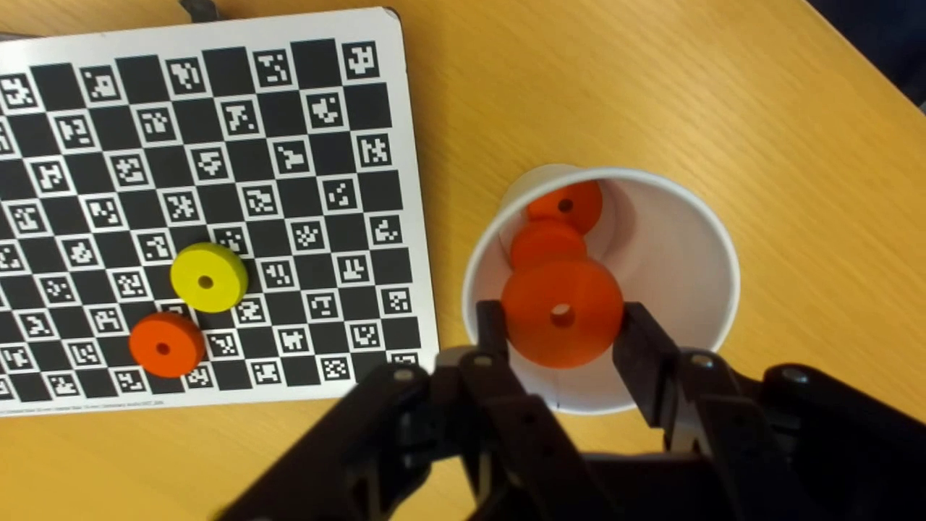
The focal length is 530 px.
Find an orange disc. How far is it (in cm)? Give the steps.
Position in the image: (167, 333)
Opposite edges: (141, 320), (192, 370)
Apparent size = √((192 − 141)² + (370 − 320)²) = 71 px
True size ≈ 3.7 cm
Distance from the camera = focal length × true size / apparent size = 530 × 3.7 / 71 = 27.6 cm
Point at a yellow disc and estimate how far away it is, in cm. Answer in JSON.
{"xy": [210, 263], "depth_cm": 26.4}
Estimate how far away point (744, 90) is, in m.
0.253
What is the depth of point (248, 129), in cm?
24.8
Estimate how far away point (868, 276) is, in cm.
28.1
